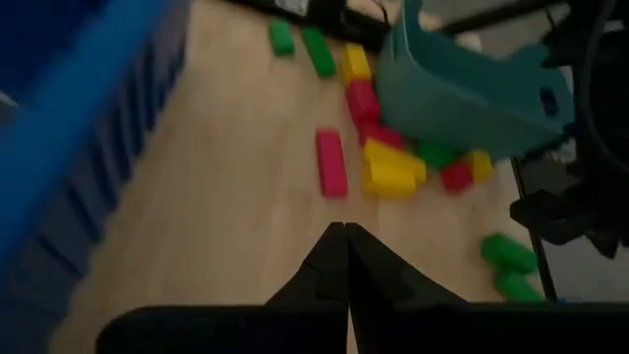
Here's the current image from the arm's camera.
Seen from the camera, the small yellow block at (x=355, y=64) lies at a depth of 48 cm.
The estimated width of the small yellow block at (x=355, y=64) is 4 cm.
